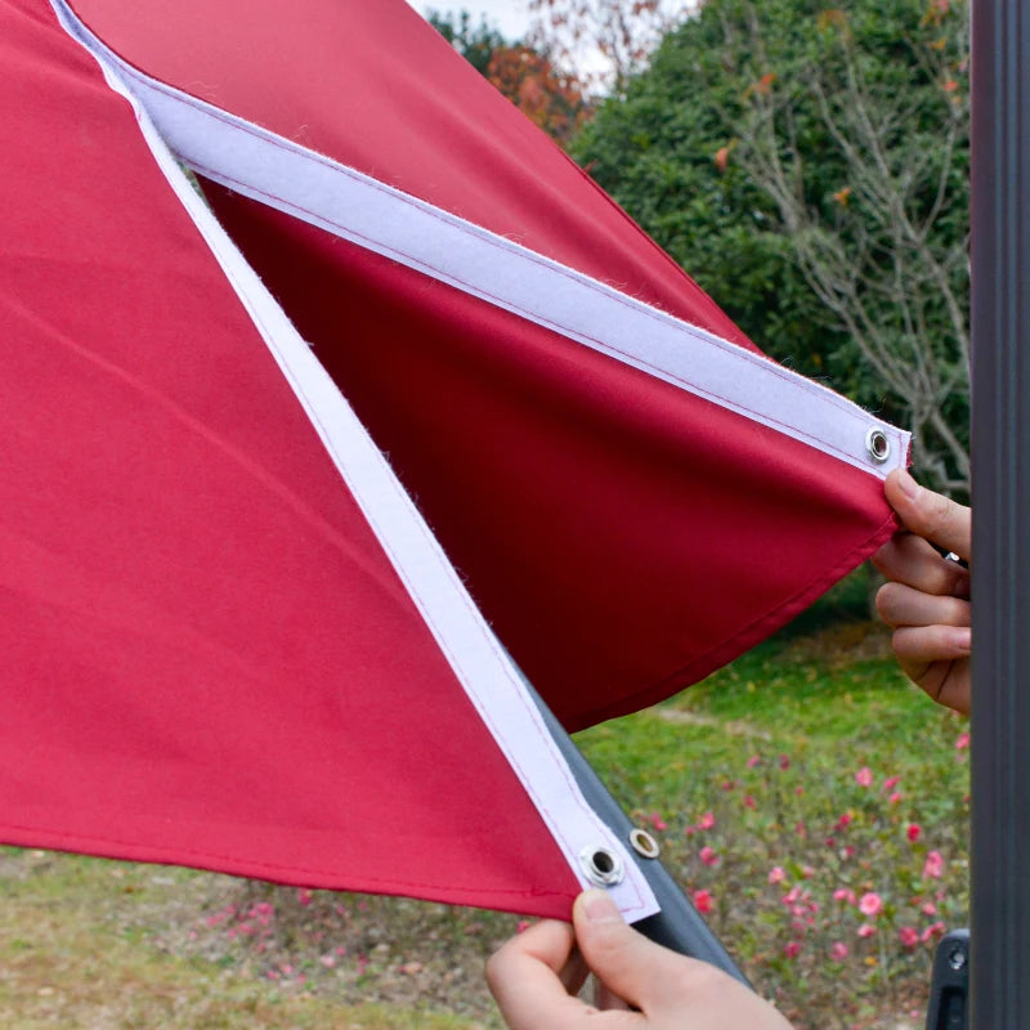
pixel (183, 9) → the white hem tape @ (504, 273) length (meters) = 0.188
the white hem tape @ (504, 273) observed depth (meters) = 0.833
pixel (183, 9) vs pixel (298, 672) farther = pixel (183, 9)
line length pixel (48, 798) to pixel (296, 834) (meters) = 0.086
pixel (296, 834) range from camera (meters) = 0.687
pixel (48, 798) depth (meters) = 0.665
